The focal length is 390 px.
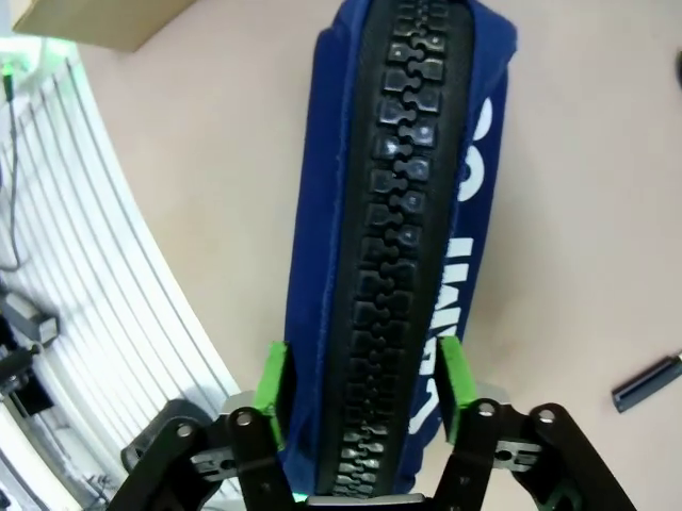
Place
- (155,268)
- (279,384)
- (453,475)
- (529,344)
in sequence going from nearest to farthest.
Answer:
(453,475)
(279,384)
(529,344)
(155,268)

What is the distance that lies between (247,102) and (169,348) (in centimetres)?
33.0

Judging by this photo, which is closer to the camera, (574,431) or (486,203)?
(574,431)

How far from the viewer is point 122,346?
42.3 cm

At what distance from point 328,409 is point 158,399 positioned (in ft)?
1.40

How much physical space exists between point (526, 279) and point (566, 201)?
4.2 centimetres

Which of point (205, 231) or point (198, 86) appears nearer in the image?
point (198, 86)

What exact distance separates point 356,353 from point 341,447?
0.109 feet

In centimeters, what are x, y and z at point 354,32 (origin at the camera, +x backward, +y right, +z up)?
(-8.6, 0.3, 5.8)

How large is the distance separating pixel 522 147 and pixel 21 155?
0.56m

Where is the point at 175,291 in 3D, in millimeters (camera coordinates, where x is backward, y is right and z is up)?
(-386, -176, -30)

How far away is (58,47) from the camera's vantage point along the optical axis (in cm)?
31.7

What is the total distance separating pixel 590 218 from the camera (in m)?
0.16

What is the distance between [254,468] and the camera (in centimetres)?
8.3

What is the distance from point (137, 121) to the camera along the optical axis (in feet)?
0.61

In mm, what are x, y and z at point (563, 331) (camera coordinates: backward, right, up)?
(-177, 115, -36)

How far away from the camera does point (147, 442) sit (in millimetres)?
359

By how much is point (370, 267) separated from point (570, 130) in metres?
0.13

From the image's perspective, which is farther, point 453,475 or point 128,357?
point 128,357

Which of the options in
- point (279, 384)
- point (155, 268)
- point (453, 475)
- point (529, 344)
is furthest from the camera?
point (155, 268)

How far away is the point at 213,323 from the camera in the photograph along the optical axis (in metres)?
0.21

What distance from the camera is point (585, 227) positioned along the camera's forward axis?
16.1 centimetres

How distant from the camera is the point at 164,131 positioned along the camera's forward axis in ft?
0.61
